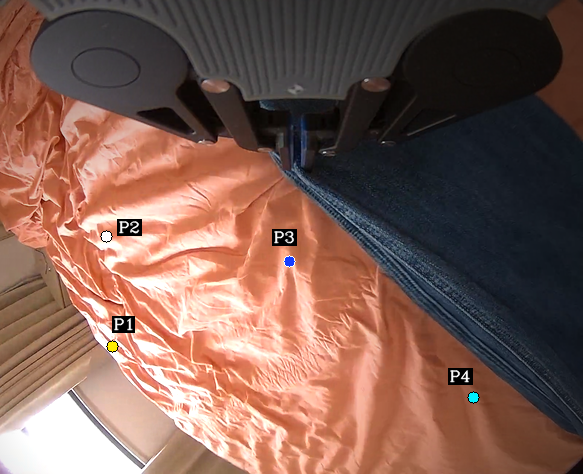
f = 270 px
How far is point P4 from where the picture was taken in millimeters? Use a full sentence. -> The camera sees point P4 at a depth of 228 mm.
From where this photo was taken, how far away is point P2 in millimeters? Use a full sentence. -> From the viewpoint of this photo, point P2 is 383 mm away.
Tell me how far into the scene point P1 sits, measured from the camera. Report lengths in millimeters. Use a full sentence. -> The z-distance from the camera to point P1 is 526 mm.
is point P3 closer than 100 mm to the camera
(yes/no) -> No.
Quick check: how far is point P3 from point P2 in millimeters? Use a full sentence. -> The real-world distance between point P3 and point P2 is approximately 340 mm.
